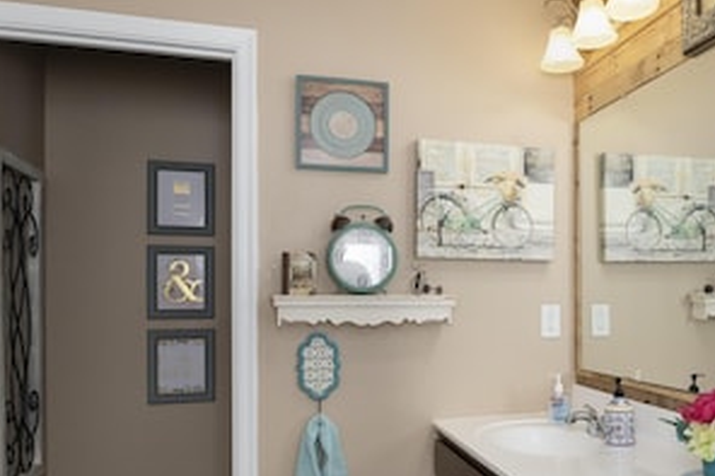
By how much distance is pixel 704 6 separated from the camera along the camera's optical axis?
5.82ft

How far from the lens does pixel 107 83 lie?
3400mm

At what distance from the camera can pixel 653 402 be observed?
192cm

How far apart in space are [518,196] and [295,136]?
2.70 feet

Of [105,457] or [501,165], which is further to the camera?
[105,457]

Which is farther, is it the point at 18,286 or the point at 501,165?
the point at 18,286

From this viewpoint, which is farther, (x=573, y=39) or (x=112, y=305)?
(x=112, y=305)

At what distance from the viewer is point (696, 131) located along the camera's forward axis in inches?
72.5

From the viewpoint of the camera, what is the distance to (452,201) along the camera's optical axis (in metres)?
2.43

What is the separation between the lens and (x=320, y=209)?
242cm

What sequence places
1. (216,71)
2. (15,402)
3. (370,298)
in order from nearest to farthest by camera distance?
(370,298)
(15,402)
(216,71)

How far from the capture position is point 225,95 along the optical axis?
3.48 metres

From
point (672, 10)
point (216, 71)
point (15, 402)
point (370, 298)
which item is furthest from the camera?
point (216, 71)

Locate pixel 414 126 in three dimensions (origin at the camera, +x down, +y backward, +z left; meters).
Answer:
(-0.40, -2.48, -0.22)

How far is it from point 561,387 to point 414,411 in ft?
1.81

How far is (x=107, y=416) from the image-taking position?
3.28m

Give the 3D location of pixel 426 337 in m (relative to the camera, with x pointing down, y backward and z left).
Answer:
(0.36, -2.41, -0.26)

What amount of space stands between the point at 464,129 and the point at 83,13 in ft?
4.19

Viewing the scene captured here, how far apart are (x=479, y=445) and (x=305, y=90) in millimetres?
1341

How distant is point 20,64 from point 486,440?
7.76 ft

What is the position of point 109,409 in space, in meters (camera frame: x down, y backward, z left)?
(0.80, -3.28, 1.10)

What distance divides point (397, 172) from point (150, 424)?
5.83 feet

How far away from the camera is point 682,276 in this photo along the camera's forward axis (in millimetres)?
1908
